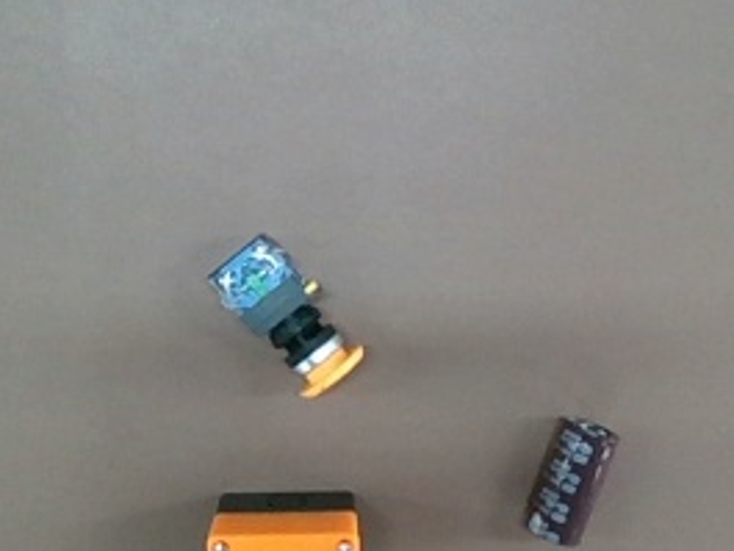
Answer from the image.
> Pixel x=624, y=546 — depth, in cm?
Approximately 57.3 centimetres.
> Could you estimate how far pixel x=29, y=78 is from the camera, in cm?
It's about 52.8 centimetres away.
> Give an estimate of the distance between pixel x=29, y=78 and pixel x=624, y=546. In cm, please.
Straight line: 39.2 centimetres.
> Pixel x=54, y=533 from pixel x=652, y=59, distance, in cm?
39.3 centimetres
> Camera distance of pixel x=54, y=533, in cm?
56.0 centimetres or so.
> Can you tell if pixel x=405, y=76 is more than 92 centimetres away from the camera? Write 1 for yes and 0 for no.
0
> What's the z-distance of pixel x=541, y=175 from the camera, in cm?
It's 54.4 centimetres away.
